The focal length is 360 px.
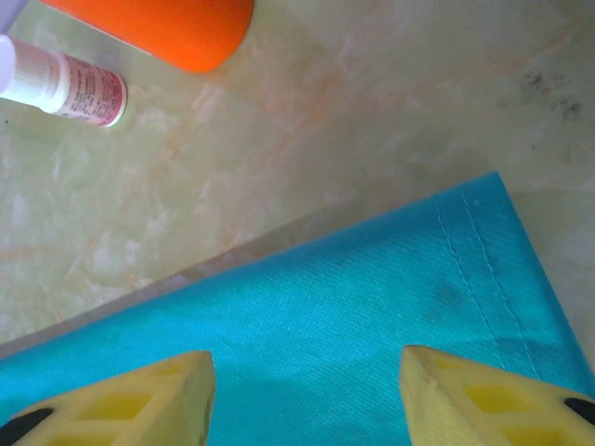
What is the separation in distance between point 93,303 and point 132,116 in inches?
4.19

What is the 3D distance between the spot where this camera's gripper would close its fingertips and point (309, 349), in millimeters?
43

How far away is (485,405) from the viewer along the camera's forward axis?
72mm

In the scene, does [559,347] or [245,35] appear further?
[245,35]

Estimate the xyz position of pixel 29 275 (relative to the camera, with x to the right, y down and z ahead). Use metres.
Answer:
(-0.178, 0.034, 0.236)

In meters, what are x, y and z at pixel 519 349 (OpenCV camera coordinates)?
(0.064, 0.037, 0.104)

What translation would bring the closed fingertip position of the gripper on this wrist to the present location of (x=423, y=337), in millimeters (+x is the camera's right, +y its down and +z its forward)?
(38, 0, 24)

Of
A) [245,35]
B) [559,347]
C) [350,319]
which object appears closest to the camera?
[559,347]

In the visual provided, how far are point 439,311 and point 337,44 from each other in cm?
10.1

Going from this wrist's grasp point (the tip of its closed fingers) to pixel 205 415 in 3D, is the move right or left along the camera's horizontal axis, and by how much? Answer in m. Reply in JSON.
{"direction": "left", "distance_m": 0.025}

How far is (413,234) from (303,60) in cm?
7.9

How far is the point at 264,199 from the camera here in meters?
0.149

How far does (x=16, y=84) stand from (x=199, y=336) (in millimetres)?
131

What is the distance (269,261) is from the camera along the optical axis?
5.55 inches

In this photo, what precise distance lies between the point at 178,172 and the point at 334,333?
0.103 metres

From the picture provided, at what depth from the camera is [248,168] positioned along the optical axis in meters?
0.152

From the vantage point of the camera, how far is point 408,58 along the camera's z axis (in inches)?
4.79

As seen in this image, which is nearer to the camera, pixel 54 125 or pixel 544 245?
pixel 544 245

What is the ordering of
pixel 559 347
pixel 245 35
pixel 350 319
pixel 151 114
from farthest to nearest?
pixel 151 114 > pixel 245 35 > pixel 350 319 > pixel 559 347

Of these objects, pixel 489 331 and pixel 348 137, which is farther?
pixel 348 137

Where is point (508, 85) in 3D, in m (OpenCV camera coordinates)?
(0.063, -0.042, 0.108)

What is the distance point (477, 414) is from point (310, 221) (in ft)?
0.294

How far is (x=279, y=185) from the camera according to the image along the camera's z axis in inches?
5.73

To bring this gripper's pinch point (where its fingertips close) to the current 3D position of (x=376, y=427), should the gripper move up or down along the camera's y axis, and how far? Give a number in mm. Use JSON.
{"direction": "down", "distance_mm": 35}

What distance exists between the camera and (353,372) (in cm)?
12.8

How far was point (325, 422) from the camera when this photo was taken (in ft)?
0.440

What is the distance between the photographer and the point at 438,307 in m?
0.113
